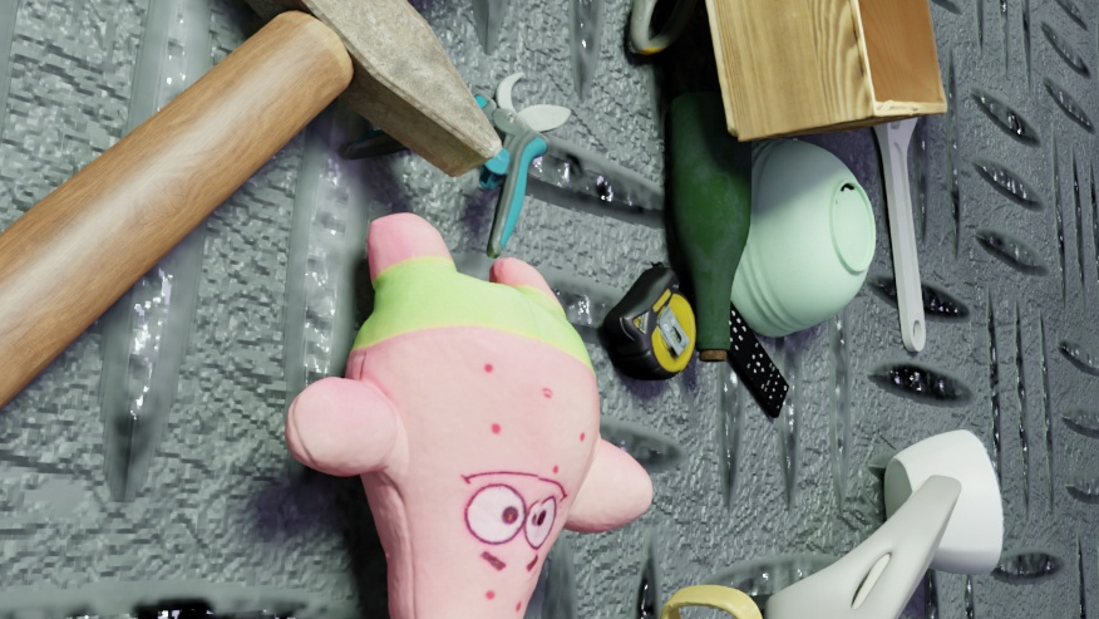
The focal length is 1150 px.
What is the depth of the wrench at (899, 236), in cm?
105.5
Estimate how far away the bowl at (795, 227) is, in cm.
83.7
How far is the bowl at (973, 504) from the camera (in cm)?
93.1
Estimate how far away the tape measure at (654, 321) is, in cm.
70.5
